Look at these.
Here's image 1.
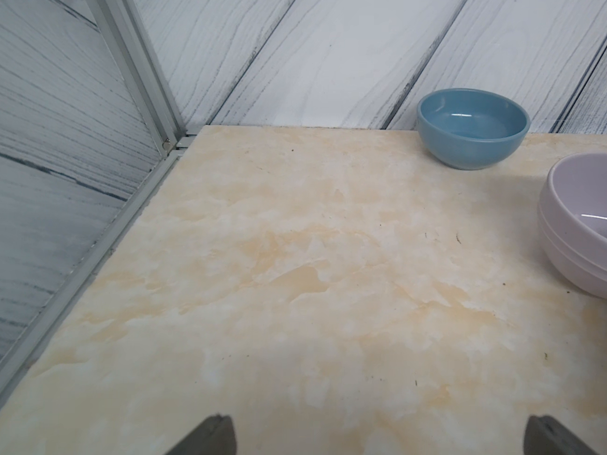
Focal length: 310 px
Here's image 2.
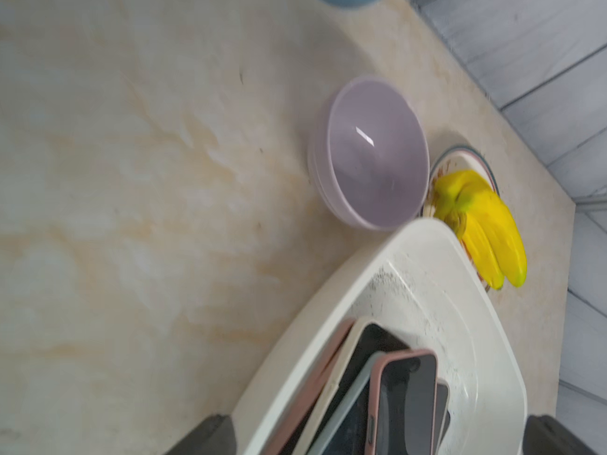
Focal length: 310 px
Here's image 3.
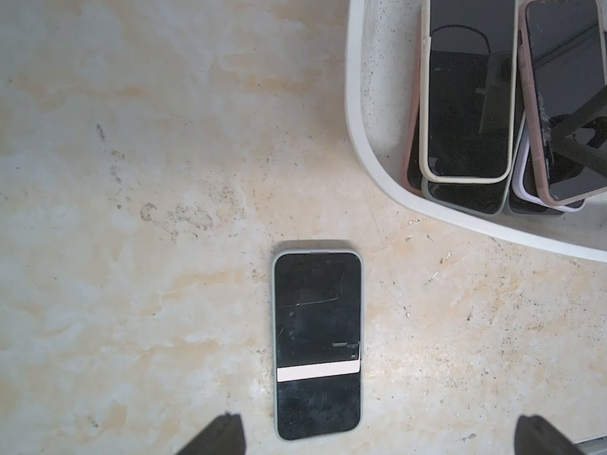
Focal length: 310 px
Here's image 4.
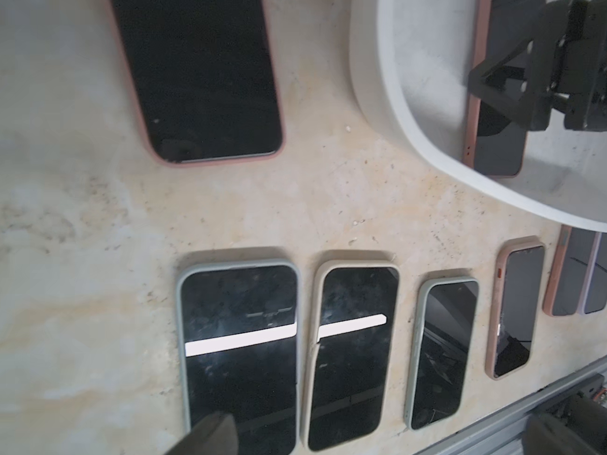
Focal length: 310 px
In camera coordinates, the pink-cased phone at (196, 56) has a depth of 18.4 cm.
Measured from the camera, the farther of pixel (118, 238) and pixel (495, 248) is pixel (495, 248).
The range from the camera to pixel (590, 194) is 27.7 cm.
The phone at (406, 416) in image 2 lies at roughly 25.1 cm from the camera.
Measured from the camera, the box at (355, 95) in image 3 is 18.2 cm away.
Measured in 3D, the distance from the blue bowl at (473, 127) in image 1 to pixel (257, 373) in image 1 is 34.2 cm.
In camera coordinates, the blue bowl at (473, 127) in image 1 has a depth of 35.1 cm.
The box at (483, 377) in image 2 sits 40.5 cm from the camera.
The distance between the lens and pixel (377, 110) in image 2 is 28.9 cm.
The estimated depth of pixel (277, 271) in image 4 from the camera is 21.3 cm.
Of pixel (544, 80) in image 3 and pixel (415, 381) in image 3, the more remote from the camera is pixel (415, 381) in image 3.
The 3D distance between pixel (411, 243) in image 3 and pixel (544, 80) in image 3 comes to 15.9 cm.
